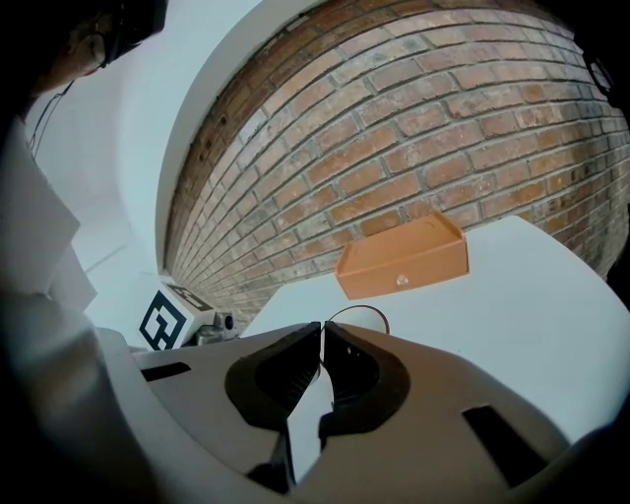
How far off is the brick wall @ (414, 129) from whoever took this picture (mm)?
Around 225 mm

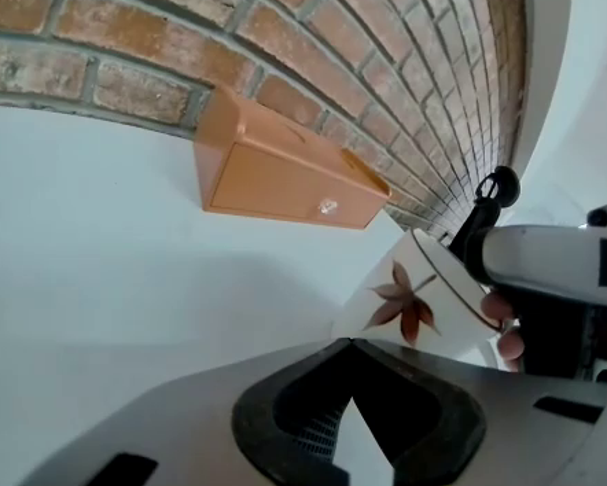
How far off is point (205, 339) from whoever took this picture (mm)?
Around 105 mm

